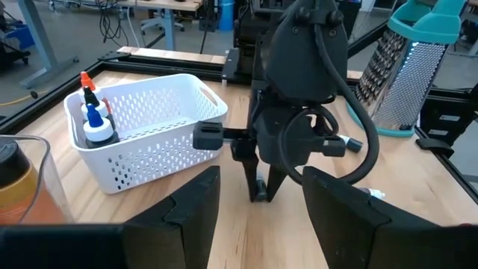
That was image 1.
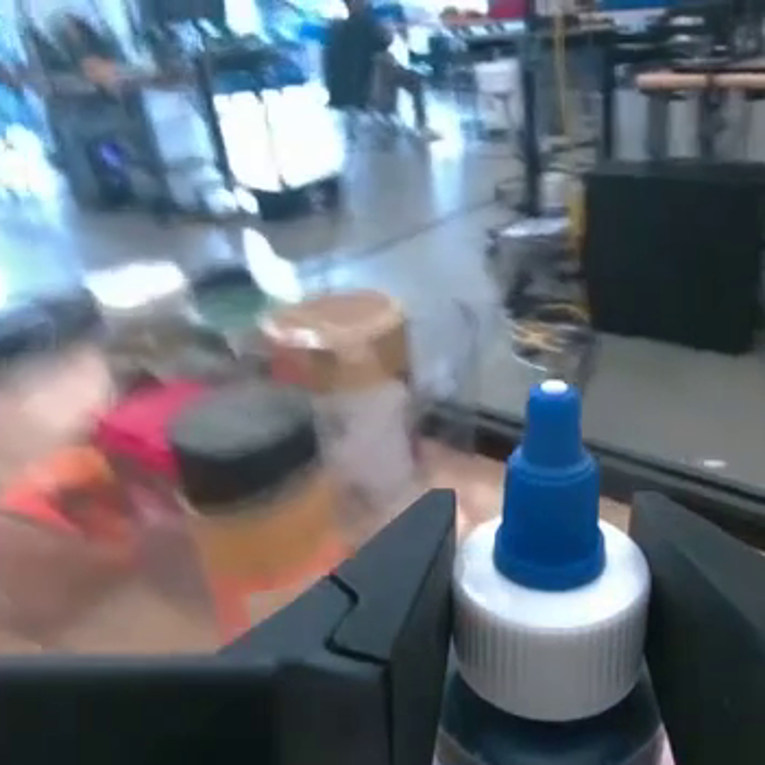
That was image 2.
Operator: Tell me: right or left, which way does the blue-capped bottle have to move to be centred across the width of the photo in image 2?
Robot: left
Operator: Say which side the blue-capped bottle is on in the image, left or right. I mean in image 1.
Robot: left
